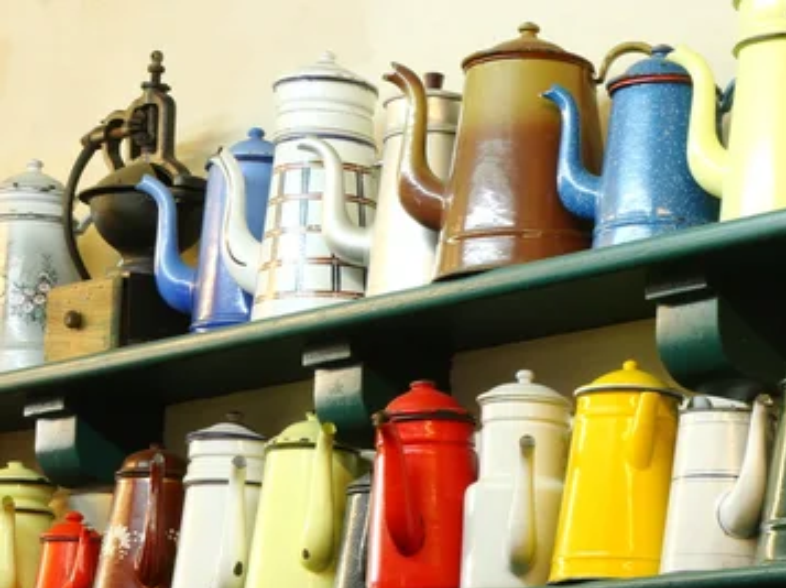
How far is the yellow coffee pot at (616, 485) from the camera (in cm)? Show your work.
Edges: (634, 360), (603, 580)
Actual span ≈ 22.9 cm
Span in the image = √((634 − 603)² + (580 − 360)²) = 222 px
Focal length ≈ 3230 px
Distance = focal length × actual span / span in the image = 3230 × 22.9 / 222 = 333.2 cm
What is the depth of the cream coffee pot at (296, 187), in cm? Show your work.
Edges: (298, 69), (298, 312)
Actual span ≈ 30.3 cm
Span in the image = 312 − 69 = 243 px
Distance = focal length × actual span / span in the image = 3230 × 30.3 / 243 = 402.8 cm
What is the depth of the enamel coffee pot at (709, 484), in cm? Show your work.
Edges: (730, 399), (706, 571)
Actual span ≈ 17.4 cm
Span in the image = √((730 − 706)² + (571 − 399)²) = 174 px
Distance = focal length × actual span / span in the image = 3230 × 17.4 / 174 = 323.0 cm
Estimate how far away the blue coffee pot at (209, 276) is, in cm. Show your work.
Edges: (248, 132), (248, 320)
Actual span ≈ 24.4 cm
Span in the image = 320 − 132 = 188 px
Distance = focal length × actual span / span in the image = 3230 × 24.4 / 188 = 419.2 cm
